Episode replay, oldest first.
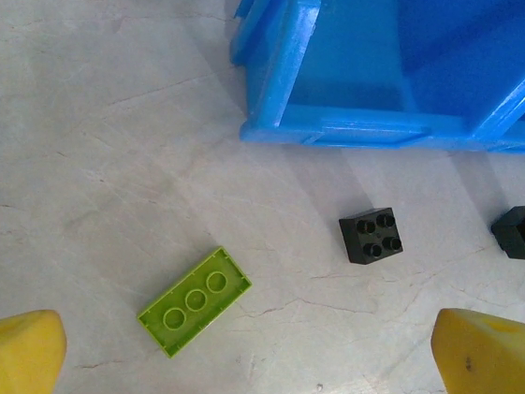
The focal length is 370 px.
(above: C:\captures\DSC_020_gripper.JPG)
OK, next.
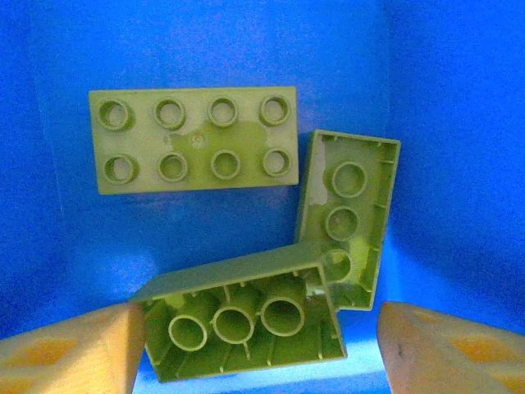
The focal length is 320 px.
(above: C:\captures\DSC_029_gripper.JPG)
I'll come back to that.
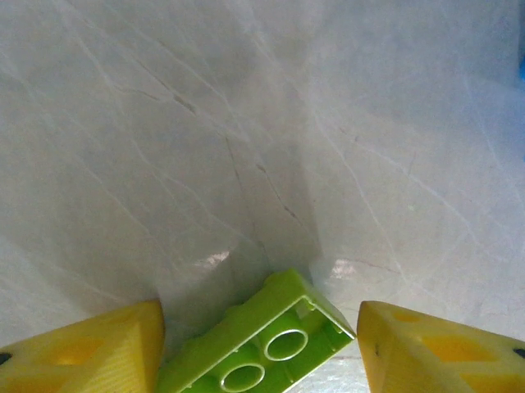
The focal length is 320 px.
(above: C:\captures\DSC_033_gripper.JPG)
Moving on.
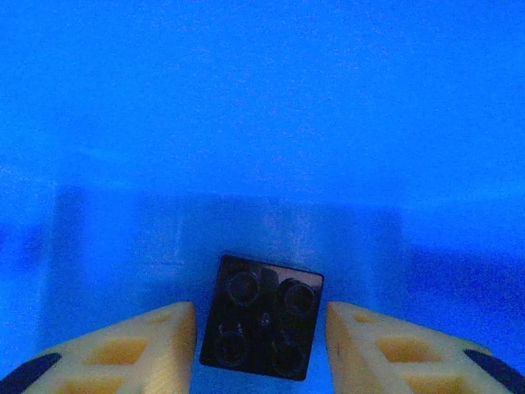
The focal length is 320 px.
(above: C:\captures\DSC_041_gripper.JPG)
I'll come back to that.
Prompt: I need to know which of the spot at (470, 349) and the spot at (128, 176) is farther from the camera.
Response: The spot at (128, 176)

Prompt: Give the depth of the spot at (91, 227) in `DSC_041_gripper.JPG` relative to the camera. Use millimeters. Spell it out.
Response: One hundred seven millimetres

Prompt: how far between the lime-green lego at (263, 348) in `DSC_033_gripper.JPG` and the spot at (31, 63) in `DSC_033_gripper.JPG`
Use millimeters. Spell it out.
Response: Eighty-one millimetres

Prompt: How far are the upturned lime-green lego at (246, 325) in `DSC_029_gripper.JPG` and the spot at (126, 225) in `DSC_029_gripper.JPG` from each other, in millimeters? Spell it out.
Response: Fifty-seven millimetres

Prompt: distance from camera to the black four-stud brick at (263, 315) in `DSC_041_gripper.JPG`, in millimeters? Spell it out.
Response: Ninety-seven millimetres

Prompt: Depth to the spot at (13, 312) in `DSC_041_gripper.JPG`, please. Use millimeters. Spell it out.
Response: One hundred millimetres

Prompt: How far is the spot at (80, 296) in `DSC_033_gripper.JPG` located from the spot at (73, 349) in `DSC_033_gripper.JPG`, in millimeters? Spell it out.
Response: Seventeen millimetres

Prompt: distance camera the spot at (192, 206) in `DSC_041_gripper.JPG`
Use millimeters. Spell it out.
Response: One hundred twelve millimetres

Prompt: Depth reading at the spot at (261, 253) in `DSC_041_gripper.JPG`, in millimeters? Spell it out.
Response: One hundred thirteen millimetres

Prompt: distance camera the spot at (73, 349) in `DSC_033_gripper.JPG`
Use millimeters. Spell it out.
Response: Seventy-one millimetres

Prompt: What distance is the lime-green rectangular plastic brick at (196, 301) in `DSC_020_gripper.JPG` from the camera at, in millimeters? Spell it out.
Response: Two hundred seventeen millimetres

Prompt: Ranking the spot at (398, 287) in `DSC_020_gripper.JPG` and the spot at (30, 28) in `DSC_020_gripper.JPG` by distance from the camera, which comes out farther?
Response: The spot at (398, 287) in `DSC_020_gripper.JPG`

